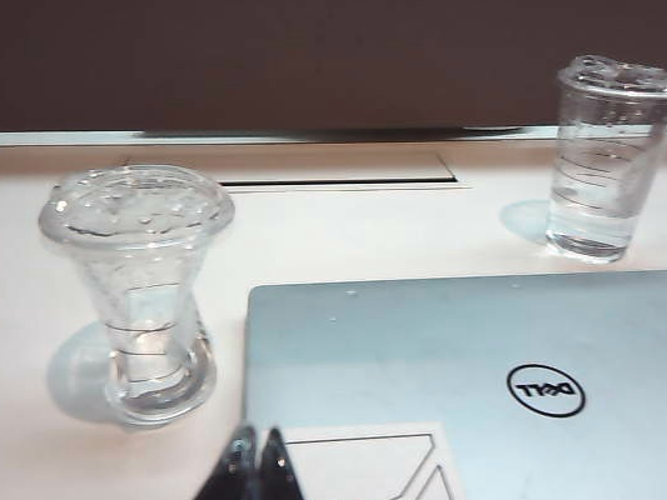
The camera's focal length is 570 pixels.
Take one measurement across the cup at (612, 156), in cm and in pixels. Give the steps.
Physical span ≈ 16.7 cm
Edges: (591, 262), (631, 63)
Span in pixels = √((631 - 591)² + (262 - 63)²) = 203 px
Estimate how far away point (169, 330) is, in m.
0.290
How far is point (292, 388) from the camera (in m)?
0.323
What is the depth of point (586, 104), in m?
0.437
